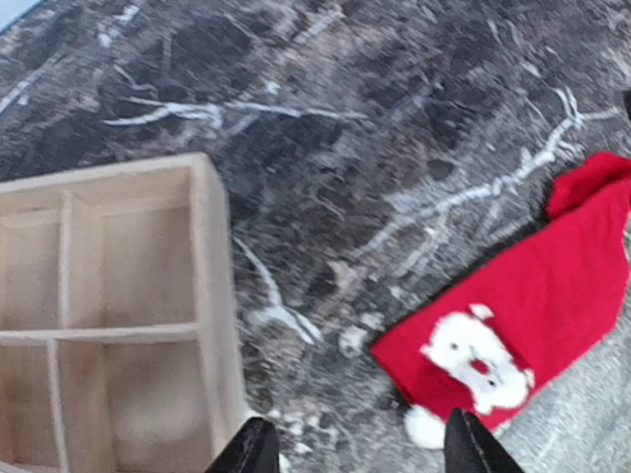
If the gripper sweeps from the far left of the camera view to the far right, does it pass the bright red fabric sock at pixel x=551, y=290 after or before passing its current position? after
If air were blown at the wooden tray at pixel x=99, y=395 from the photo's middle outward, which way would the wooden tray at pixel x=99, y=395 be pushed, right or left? left
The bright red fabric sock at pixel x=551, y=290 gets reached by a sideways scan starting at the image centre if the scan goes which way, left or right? right
